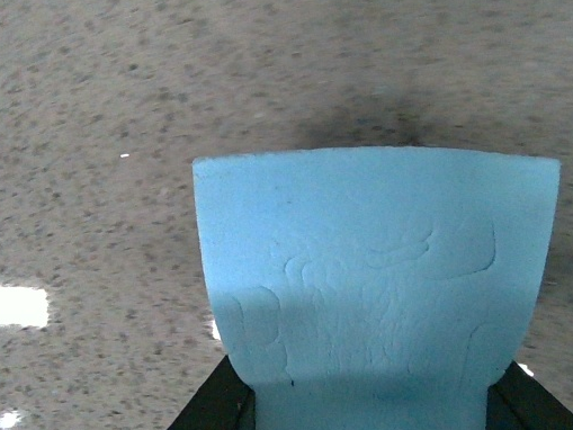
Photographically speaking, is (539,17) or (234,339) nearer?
(234,339)

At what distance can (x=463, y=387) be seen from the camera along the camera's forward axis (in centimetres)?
7.3

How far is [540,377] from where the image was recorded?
0.482ft

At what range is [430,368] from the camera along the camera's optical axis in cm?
7.3

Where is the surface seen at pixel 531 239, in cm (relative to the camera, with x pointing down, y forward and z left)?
(0.4, 6.7, -3.8)

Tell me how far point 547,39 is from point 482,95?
2.7 centimetres

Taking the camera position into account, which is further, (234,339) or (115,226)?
(115,226)

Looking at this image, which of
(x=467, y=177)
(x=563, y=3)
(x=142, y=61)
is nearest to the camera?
(x=467, y=177)

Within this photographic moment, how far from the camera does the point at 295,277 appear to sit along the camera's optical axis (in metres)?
0.072

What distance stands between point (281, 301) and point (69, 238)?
0.451 feet

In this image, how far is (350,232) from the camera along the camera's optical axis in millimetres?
69

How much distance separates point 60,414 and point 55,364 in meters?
0.021

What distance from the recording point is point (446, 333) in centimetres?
7.1

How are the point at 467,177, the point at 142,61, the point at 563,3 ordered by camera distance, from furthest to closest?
the point at 142,61 → the point at 563,3 → the point at 467,177

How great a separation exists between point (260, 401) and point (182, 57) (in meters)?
0.133

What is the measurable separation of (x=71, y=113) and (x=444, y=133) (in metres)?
0.140

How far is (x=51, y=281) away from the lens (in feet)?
0.600

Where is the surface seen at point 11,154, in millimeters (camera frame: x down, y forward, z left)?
(-24, 184, 109)

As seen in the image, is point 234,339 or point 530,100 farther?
point 530,100

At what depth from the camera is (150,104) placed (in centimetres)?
17.1

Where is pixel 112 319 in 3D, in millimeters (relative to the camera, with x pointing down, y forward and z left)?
(41, 178, 68)

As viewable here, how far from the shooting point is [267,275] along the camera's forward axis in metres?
0.072

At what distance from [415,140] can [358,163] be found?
0.304ft
